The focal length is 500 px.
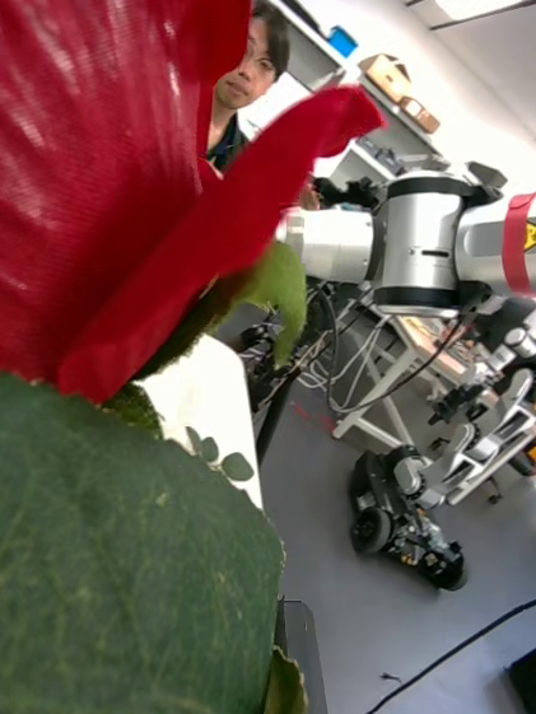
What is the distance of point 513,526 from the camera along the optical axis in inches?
140.21

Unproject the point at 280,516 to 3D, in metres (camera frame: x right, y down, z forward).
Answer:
(0.051, 0.651, 2.027)

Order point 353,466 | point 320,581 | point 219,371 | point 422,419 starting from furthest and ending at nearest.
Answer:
point 422,419, point 353,466, point 320,581, point 219,371

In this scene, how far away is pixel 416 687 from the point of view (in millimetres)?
1736

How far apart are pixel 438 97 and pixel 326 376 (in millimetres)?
3439

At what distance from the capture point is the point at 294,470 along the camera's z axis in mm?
2351

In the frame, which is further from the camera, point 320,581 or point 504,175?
point 504,175

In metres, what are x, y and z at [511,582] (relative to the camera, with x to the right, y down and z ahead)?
(1.391, 1.293, 2.844)

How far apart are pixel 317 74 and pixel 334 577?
192.83 inches

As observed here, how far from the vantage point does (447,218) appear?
0.431 m

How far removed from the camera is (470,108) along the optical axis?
5.125 m

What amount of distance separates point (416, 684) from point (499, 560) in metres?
1.496

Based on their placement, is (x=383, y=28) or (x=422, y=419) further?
(x=383, y=28)

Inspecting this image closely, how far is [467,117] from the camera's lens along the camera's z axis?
515.4 cm

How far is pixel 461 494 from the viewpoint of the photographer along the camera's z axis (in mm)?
3159

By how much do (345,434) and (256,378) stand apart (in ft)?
6.732

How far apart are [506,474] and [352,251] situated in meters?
4.592

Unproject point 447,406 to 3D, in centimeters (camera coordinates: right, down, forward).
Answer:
(76.0, 21.2, 212.9)

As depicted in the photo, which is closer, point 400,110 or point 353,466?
point 353,466

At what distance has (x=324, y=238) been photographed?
47.2 centimetres

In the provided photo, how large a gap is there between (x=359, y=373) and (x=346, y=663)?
7.166 feet

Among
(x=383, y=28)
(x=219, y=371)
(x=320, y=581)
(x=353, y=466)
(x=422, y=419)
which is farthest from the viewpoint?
(x=383, y=28)

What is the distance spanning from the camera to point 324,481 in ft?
7.999
